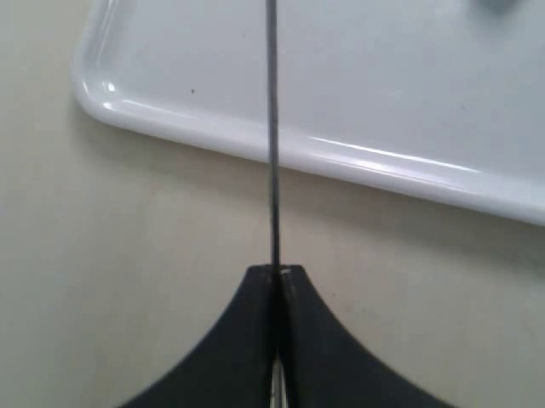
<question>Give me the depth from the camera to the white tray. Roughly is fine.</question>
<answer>Looks like 18 cm.</answer>
